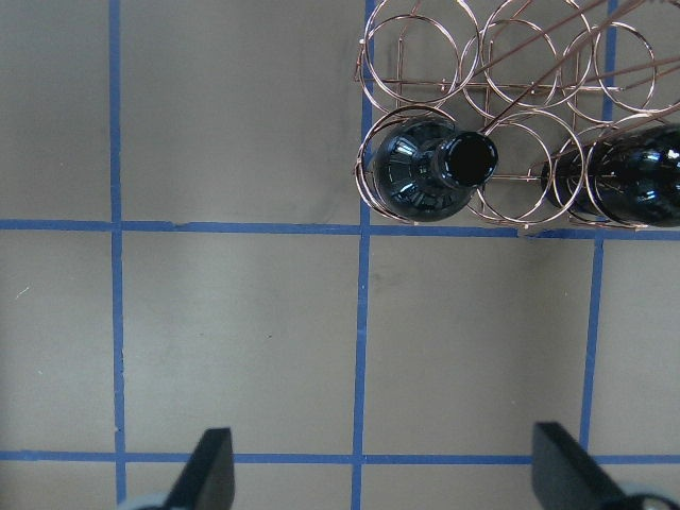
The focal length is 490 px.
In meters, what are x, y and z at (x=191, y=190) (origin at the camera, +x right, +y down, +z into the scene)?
(-0.152, -0.060, 0.482)

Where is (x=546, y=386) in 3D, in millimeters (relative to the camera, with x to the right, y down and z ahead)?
(208, 140, 511)

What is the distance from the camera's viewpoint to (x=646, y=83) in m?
0.482

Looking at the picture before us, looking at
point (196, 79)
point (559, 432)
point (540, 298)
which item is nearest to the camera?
point (559, 432)

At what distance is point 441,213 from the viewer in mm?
322

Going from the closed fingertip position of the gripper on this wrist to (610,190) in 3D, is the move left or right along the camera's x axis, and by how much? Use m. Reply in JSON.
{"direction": "right", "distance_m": 0.181}

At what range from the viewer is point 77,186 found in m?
0.478

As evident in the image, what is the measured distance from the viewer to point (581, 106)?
0.484 metres

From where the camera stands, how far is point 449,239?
1.617 ft

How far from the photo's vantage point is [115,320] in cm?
49.2

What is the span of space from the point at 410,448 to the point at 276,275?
229 mm

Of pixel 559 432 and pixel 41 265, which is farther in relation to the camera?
pixel 41 265

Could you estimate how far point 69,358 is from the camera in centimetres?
49.5

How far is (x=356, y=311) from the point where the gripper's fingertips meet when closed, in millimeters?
338

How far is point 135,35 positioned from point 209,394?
1.179 ft

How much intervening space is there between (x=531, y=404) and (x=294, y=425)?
24.8cm

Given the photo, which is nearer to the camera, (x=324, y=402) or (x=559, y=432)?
(x=559, y=432)

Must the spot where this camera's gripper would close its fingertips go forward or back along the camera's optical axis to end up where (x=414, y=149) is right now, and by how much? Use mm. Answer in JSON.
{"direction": "forward", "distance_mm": 151}

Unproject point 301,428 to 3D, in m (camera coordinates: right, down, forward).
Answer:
(-0.047, 0.183, 0.508)

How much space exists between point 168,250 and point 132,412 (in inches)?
6.81

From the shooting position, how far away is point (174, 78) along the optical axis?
47.0 cm

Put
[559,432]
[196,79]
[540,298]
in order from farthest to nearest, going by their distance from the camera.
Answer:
[540,298] > [196,79] > [559,432]

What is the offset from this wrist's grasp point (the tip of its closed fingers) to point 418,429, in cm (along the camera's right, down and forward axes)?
(6.4, 12.5, 35.2)

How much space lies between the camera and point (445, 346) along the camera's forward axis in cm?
50.4

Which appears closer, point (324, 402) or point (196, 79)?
point (196, 79)

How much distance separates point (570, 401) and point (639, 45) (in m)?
0.365

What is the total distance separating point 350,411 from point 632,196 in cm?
32.9
